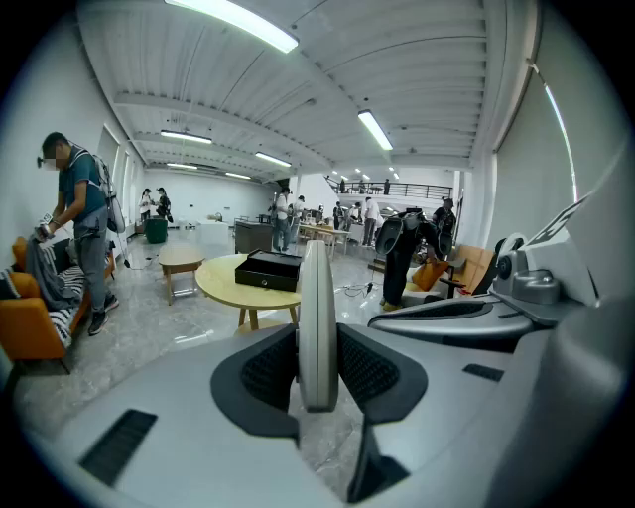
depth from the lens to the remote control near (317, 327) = 8.9 centimetres
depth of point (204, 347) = 6.2 centimetres
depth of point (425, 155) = 303.7 centimetres
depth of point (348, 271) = 343.8 centimetres
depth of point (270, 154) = 421.8 centimetres
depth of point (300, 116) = 241.3 centimetres
